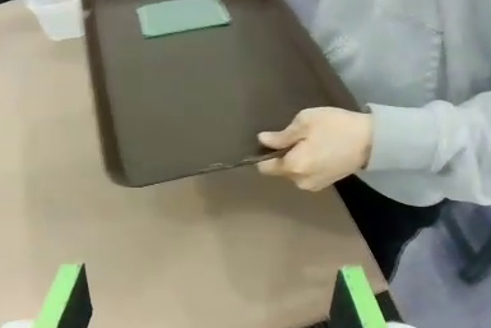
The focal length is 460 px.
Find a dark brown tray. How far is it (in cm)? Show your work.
Location: (185, 101)
Opposite edges: (92, 85), (312, 39)
Size in the image = √((312 − 92)² + (85 − 39)²) = 225 px
True size ≈ 28.3 cm
Depth = focal length × true size / size in the image = 460 × 28.3 / 225 = 57.9 cm
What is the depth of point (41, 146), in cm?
73.6
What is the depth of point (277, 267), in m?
0.581
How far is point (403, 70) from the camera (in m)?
0.506
